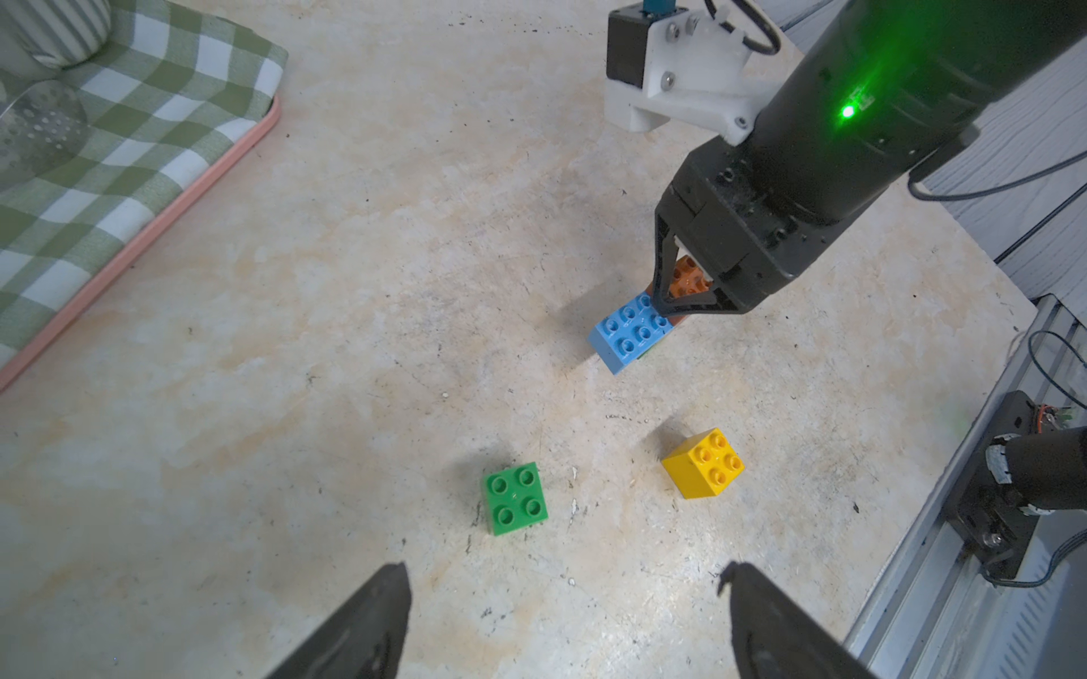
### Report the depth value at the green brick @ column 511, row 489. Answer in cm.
Around 21.6 cm

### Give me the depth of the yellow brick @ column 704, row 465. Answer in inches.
Around 9.9 in

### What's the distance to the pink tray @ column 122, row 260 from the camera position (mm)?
Around 228 mm

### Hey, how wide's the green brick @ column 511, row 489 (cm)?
Around 3.1 cm

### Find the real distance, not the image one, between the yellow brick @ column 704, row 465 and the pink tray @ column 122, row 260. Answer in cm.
Around 38.0 cm

